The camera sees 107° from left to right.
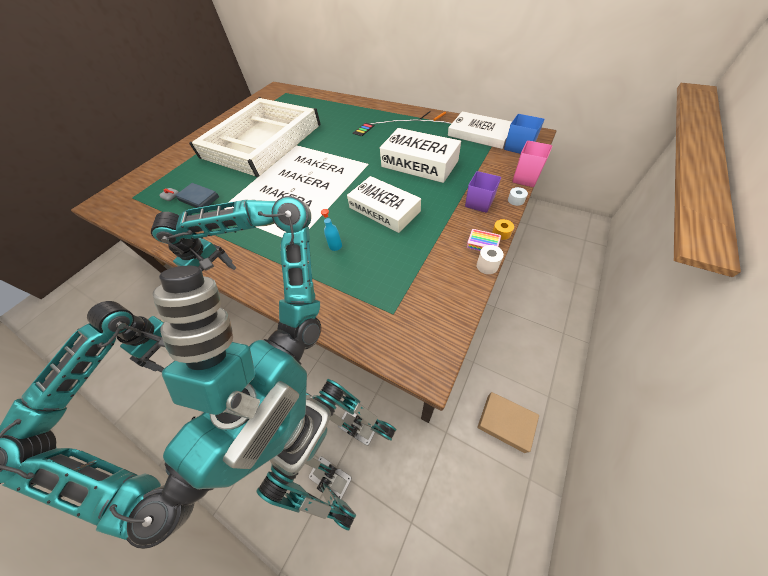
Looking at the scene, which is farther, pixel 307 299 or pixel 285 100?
pixel 285 100

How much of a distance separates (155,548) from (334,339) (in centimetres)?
97.1

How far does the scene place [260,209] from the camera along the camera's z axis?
0.673m

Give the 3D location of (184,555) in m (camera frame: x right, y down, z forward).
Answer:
(-0.760, 1.019, 1.077)

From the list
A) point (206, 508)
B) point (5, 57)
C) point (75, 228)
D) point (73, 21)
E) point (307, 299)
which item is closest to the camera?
point (307, 299)

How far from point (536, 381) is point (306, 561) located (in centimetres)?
151.5

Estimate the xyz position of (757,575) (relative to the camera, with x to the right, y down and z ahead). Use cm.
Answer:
(75.7, 58.3, 57.3)

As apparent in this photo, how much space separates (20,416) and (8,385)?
60.81 inches

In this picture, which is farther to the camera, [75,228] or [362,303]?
[75,228]

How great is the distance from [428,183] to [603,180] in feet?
5.052

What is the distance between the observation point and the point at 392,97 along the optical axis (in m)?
2.494

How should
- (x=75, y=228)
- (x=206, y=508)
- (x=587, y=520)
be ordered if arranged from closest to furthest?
(x=587, y=520) → (x=206, y=508) → (x=75, y=228)

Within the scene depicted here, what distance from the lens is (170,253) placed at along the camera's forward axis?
151.3cm

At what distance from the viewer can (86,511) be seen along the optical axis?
52.6 cm

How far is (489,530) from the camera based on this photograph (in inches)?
52.80

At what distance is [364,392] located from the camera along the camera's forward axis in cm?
173.6

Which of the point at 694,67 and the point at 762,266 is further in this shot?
the point at 694,67

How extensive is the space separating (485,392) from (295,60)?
3.282 meters

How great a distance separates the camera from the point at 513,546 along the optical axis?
4.279ft

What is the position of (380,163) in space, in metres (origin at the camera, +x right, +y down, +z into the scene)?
(-0.022, -0.799, 1.815)

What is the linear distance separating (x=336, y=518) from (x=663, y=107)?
2789mm

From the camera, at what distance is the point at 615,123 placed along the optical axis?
189.3 centimetres

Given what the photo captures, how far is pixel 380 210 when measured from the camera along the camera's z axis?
1.436 meters
